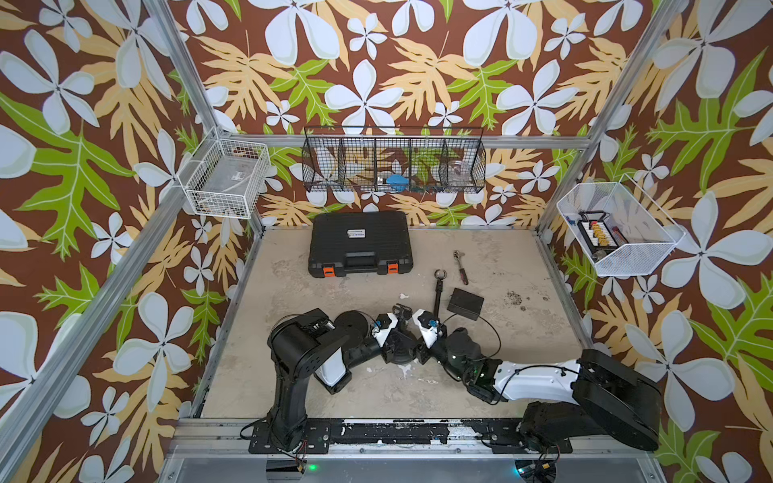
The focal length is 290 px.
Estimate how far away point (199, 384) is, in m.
0.878
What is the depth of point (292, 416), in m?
0.621
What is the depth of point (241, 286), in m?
1.110
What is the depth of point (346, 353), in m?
0.707
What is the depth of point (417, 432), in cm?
77.2
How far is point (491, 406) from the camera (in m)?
0.811
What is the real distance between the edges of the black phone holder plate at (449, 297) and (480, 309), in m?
0.105
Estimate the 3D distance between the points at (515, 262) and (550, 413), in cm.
62.2
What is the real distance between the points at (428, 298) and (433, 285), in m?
0.061
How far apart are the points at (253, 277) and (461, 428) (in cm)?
84.9
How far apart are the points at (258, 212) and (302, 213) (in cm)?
17.5
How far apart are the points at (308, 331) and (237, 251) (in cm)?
66.1
